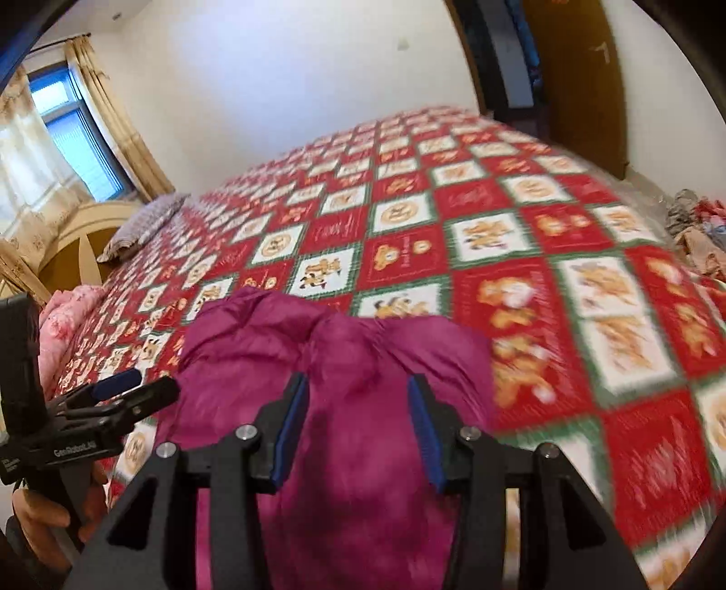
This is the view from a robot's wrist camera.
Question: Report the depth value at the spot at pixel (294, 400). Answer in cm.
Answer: about 9.3 cm

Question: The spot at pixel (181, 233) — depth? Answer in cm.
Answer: about 84.0 cm

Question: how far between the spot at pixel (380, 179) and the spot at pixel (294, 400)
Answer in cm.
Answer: about 45.9 cm

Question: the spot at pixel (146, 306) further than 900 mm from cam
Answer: no

